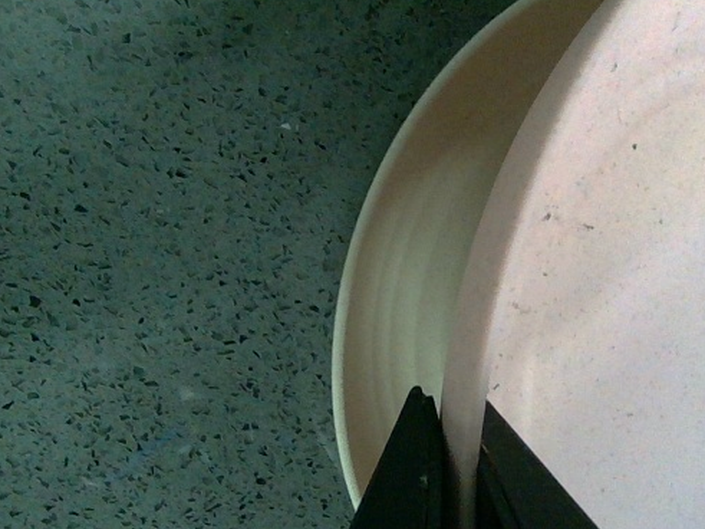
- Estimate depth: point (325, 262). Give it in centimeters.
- 16.6 centimeters
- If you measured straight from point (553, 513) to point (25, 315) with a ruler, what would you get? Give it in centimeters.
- 13.6 centimeters
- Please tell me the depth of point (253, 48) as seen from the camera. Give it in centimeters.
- 15.8 centimeters
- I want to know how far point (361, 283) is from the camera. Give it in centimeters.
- 13.9 centimeters
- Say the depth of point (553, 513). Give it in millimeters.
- 68 millimeters
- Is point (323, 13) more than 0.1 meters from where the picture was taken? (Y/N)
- Y
